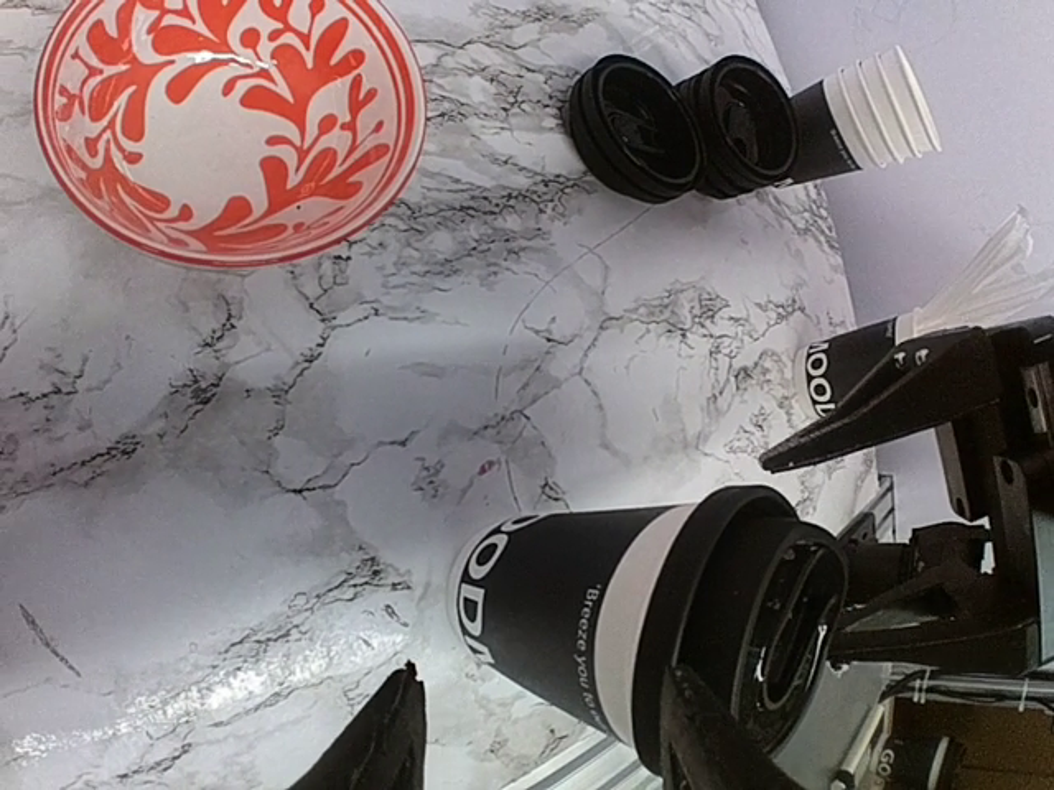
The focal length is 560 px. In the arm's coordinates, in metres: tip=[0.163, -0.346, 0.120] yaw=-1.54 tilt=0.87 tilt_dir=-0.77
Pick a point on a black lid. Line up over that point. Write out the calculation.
Black lid: at (616, 147)
Going straight down, the gripper lands at: (335, 594)
Error right in the picture ≈ 0.121 m
Error up in the picture ≈ 0.201 m
Picture right, in the arm's axes = (cos(yaw), sin(yaw)) = (cos(-1.54), sin(-1.54)) = (0.031, -1.000)
Picture up, in the arm's axes = (-sin(yaw), cos(yaw)) = (1.000, 0.031)
Move = error right × picture right + error up × picture up = 0.121 × (0.031, -1.000) + 0.201 × (1.000, 0.031) = (0.205, -0.115) m
Goal = tip + move = (0.163, -0.346) + (0.205, -0.115) = (0.368, -0.461) m
Length of the move = √(0.205² + (-0.115)²) = 0.235 m
Lined up before moving (within 0.02 m)? 0.235 ≥ 0.02, so no
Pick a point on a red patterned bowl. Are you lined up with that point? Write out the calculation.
Red patterned bowl: at (228, 132)
Going straight down, the gripper lands at: (335, 594)
Error right in the picture ≈ -0.053 m
Error up in the picture ≈ 0.155 m
Picture right, in the arm's axes = (cos(yaw), sin(yaw)) = (cos(-1.54), sin(-1.54)) = (0.031, -1.000)
Picture up, in the arm's axes = (-sin(yaw), cos(yaw)) = (1.000, 0.031)
Move = error right × picture right + error up × picture up = -0.053 × (0.031, -1.000) + 0.155 × (1.000, 0.031) = (0.153, 0.058) m
Goal = tip + move = (0.163, -0.346) + (0.153, 0.058) = (0.316, -0.288) m
Length of the move = √(0.153² + 0.058²) = 0.164 m
Lined up (within 0.02 m)? 0.164 ≥ 0.02, so no
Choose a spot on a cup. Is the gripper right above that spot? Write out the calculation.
Cup: at (865, 116)
Going straight down, the gripper lands at: (335, 594)
Error right in the picture ≈ 0.310 m
Error up in the picture ≈ 0.287 m
Picture right, in the arm's axes = (cos(yaw), sin(yaw)) = (cos(-1.54), sin(-1.54)) = (0.031, -1.000)
Picture up, in the arm's axes = (-sin(yaw), cos(yaw)) = (1.000, 0.031)
Move = error right × picture right + error up × picture up = 0.310 × (0.031, -1.000) + 0.287 × (1.000, 0.031) = (0.297, -0.301) m
Goal = tip + move = (0.163, -0.346) + (0.297, -0.301) = (0.460, -0.647) m
Length of the move = √(0.297² + (-0.301)²) = 0.423 m
Lined up (within 0.02 m)? 0.423 ≥ 0.02, so no
